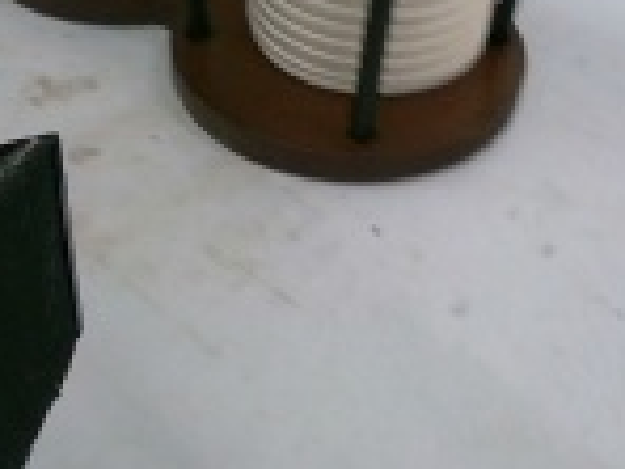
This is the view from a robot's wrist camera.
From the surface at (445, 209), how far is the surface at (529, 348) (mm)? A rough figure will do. 48 millimetres
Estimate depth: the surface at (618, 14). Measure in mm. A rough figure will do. 318 millimetres
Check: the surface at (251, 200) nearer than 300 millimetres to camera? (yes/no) yes
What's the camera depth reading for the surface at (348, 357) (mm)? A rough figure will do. 210 millimetres
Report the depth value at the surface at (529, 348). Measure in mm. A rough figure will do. 215 millimetres
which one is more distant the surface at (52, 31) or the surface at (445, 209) the surface at (52, 31)
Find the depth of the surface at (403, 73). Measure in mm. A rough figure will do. 254 millimetres
